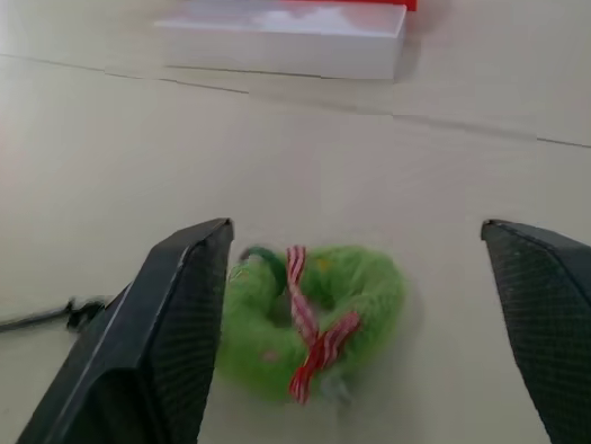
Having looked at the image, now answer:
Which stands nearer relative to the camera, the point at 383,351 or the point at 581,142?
the point at 383,351

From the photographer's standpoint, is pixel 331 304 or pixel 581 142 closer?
pixel 331 304

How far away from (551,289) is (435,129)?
0.657 ft

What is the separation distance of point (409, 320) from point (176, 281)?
10.8cm

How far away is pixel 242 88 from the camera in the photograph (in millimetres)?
315

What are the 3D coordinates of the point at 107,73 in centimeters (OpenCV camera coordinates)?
(-14.5, -11.5, 34.6)

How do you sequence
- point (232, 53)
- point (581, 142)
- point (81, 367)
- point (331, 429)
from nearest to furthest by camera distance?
point (81, 367) < point (331, 429) < point (581, 142) < point (232, 53)

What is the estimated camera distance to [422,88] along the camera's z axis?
11.76 inches

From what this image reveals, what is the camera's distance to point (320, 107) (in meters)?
0.287

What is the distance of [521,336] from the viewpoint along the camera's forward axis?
0.270 feet

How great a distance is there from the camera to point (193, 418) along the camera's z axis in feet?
0.236

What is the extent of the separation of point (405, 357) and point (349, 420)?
0.091 ft

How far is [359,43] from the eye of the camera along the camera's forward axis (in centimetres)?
30.9

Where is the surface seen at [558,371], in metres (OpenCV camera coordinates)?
(0.042, 0.024, 0.070)

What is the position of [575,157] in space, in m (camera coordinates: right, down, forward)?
(0.148, -0.034, 0.226)

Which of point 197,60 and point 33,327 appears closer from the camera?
point 33,327

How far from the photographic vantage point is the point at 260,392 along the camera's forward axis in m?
0.141

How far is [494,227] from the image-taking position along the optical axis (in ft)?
0.308

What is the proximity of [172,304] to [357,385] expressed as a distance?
9.4 centimetres

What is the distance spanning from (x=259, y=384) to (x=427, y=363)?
0.054m

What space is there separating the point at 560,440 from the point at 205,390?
0.193 feet

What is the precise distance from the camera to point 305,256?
0.179m

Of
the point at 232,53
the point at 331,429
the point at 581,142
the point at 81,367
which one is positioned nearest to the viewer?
the point at 81,367
